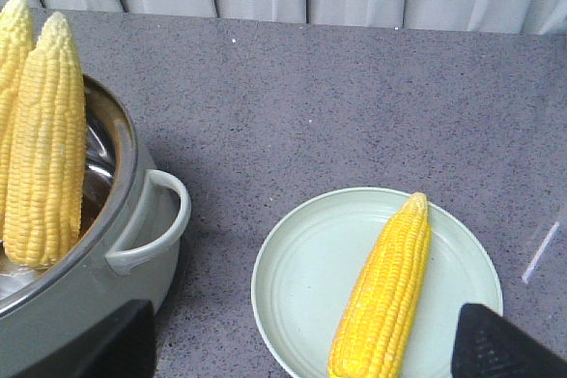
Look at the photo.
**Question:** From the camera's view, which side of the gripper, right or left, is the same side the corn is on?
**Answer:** right

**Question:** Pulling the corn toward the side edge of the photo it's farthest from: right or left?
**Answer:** left

